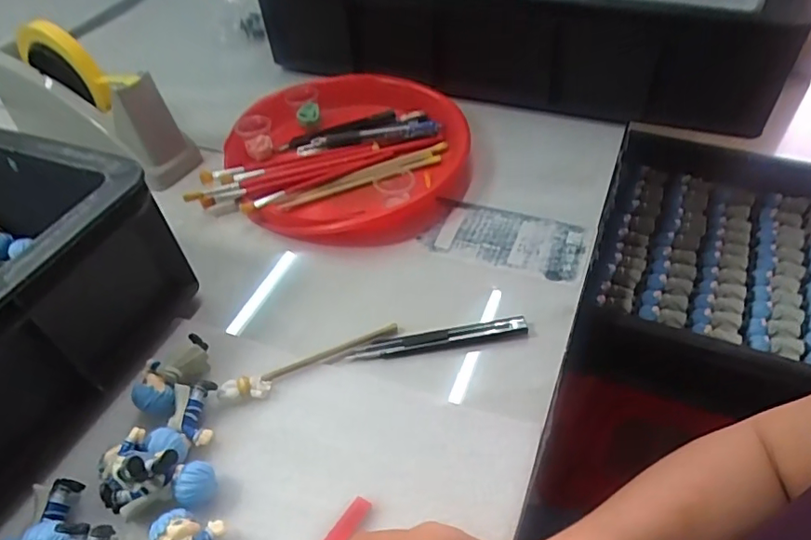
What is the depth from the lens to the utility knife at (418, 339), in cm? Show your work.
Opposite edges: (332, 359), (528, 327)
Real size across the line of sight ≈ 15.5 cm
Size in the image = sqrt((528 - 332)^2 + (359 - 327)^2) = 199 px
Focal length ≈ 550 px
Depth = focal length * real size / size in the image = 550 * 15.5 / 199 = 42.8 cm
